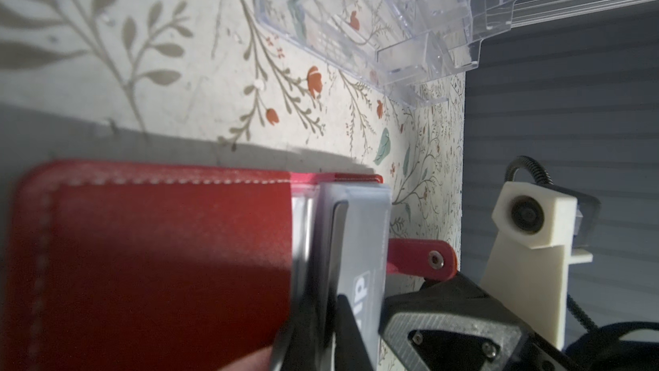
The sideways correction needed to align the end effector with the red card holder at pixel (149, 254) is 1.3 in left.
